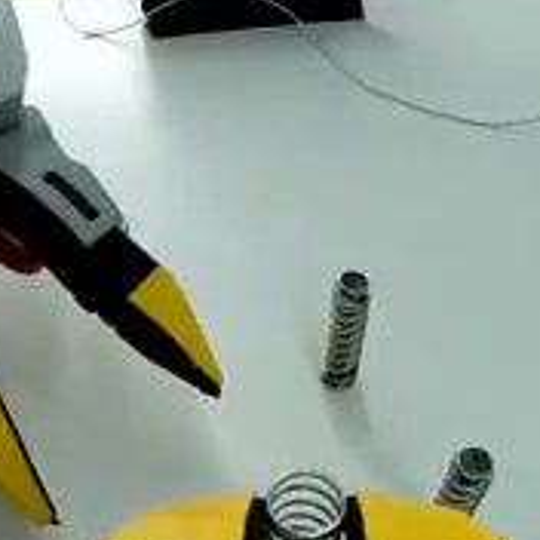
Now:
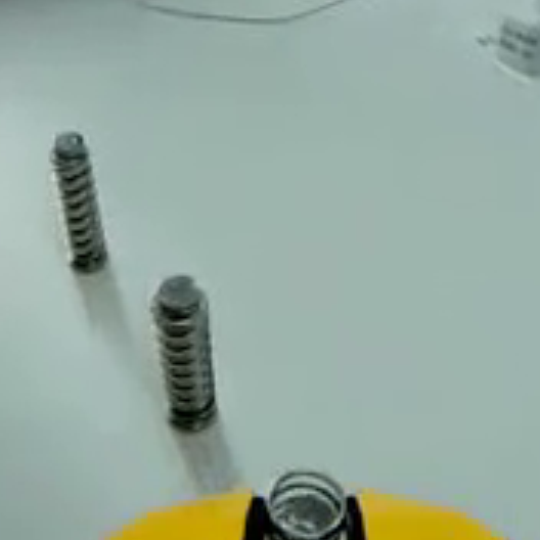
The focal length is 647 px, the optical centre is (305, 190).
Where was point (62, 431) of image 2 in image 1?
out of view
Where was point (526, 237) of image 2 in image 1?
out of view
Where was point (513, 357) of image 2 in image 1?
out of view
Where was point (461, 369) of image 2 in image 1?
out of view
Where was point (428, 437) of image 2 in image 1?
out of view
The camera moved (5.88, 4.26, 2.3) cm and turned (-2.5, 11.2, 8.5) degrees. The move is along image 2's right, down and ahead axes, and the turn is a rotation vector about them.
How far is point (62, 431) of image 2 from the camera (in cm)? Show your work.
Same point in image 1: out of view, so can't triangulate
Estimated depth: about 18.8 cm
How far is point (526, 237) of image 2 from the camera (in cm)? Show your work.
Same point in image 1: out of view, so can't triangulate
Estimated depth: about 28.7 cm
